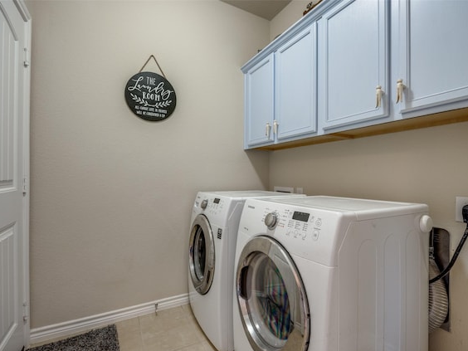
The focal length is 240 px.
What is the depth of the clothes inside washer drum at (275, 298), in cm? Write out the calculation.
Edges: (270, 265), (285, 340)
Real span ~ 36.1 cm
Apparent span = sqrt((285 - 270)**2 + (340 - 265)**2) = 76 px
Depth = focal length * real span / apparent span = 240 * 36.1 / 76 = 114.0 cm
